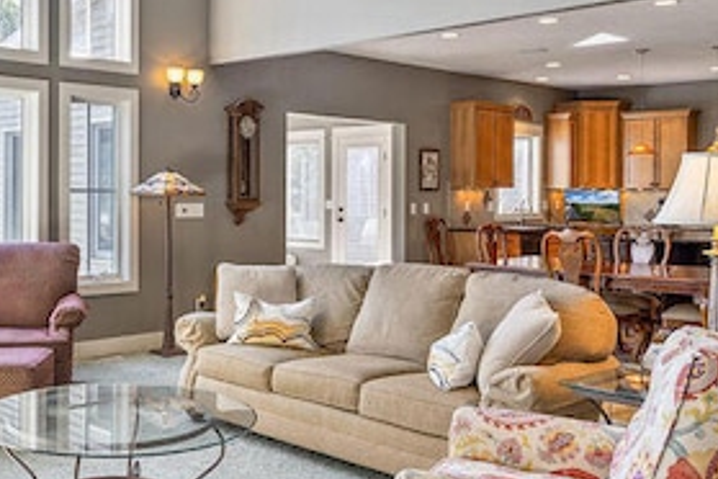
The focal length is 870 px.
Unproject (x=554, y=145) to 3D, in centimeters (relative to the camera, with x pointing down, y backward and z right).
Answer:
(-112, -1105, 226)

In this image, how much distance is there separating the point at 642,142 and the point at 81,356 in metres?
7.26

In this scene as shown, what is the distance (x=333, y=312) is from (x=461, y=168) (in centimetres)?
507

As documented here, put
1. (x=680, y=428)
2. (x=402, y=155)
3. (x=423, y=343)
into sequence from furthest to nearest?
(x=402, y=155) > (x=423, y=343) > (x=680, y=428)

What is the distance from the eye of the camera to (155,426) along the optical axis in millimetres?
3073

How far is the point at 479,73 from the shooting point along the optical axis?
9.69 m

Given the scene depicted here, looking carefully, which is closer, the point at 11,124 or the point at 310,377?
the point at 310,377

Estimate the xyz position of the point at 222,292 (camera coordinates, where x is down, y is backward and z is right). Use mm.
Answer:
(304, -4954, -790)

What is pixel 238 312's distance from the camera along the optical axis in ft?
15.6

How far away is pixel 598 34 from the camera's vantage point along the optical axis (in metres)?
7.41

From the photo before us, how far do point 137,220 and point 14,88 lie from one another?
1.47 metres

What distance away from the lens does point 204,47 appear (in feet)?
24.3

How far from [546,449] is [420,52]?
593cm

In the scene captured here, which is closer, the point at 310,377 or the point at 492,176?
the point at 310,377

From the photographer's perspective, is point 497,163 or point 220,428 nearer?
point 220,428

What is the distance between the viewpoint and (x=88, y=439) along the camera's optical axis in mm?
2861

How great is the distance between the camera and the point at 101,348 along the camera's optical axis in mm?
6637

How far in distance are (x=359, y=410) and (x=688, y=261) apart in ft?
18.7

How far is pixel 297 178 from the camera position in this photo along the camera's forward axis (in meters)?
9.83

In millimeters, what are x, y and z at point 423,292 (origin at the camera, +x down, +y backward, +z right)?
(263, -4434, 297)

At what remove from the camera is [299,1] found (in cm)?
677

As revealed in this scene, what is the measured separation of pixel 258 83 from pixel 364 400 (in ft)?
14.7

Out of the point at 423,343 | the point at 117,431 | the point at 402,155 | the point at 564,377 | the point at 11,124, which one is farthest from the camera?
the point at 402,155
